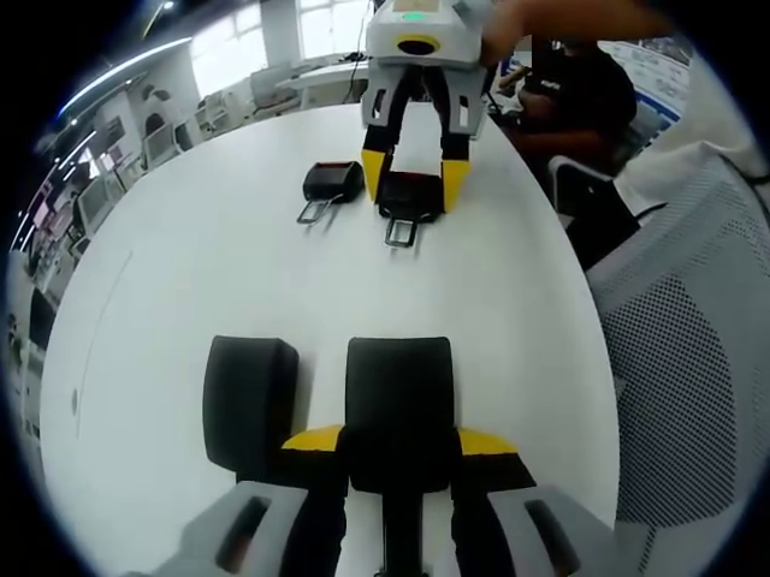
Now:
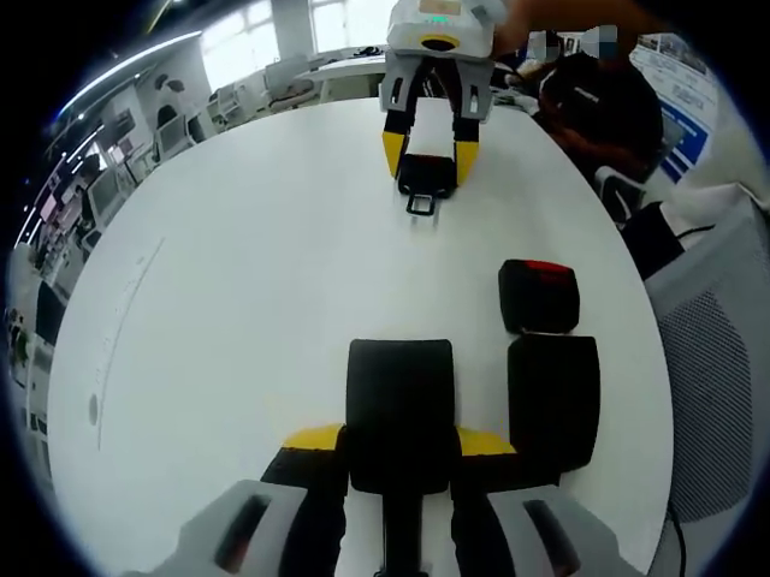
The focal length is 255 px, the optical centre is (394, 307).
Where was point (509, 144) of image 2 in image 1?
hidden
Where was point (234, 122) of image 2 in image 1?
[221, 129]
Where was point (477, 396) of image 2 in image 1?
[318, 390]
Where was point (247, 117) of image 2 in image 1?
[233, 124]
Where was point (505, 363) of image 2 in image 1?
hidden
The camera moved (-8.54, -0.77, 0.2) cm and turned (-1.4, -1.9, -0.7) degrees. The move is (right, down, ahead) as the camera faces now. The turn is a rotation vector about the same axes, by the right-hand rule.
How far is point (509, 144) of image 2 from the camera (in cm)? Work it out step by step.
In image 1: hidden, so can't triangulate
Estimated depth ≈ 28.7 cm
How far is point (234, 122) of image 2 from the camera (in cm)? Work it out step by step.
In image 1: (221, 129)
Lens distortion: too large to triangulate
Estimated depth ≈ 211.1 cm
